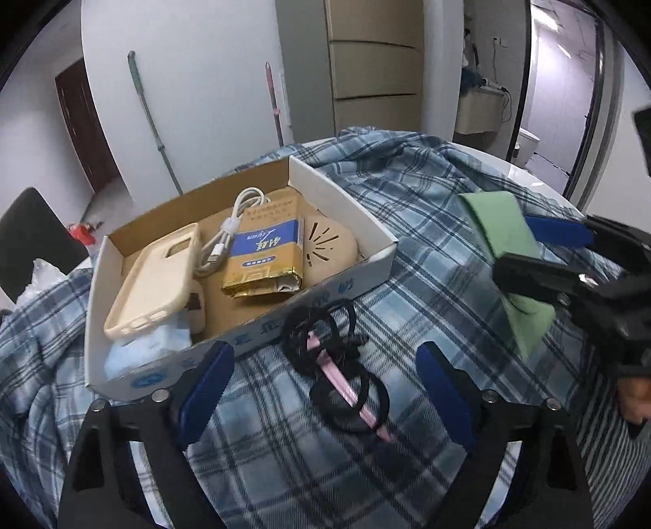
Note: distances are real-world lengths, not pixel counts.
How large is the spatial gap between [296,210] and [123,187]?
11.538ft

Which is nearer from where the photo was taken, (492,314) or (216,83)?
(492,314)

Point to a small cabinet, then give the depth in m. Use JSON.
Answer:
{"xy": [479, 110], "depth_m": 1.289}

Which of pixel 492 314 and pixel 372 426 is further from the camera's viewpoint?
pixel 492 314

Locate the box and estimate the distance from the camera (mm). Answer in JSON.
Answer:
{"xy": [240, 261], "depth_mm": 171}

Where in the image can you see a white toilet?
(528, 141)

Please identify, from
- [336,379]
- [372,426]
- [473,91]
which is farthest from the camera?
[473,91]

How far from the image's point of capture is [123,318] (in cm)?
12.4

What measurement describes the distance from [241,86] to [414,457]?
1392mm

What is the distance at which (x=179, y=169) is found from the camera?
102.6 centimetres

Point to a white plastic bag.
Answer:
(38, 276)

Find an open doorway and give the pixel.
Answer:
(565, 90)

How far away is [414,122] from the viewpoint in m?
1.042

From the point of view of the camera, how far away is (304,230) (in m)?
0.214

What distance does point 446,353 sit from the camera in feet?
0.491

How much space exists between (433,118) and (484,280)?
147.7 centimetres

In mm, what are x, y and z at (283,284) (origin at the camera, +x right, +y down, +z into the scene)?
(-27, 6, 162)

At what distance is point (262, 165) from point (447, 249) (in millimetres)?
216

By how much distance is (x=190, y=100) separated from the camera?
0.834 m

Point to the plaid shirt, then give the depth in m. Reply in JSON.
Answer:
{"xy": [407, 194], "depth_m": 0.274}

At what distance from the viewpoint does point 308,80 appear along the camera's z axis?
0.855m

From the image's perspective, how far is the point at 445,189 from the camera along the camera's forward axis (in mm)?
249

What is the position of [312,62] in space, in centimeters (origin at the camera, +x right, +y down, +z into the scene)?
(-5.4, -87.6, 75.2)
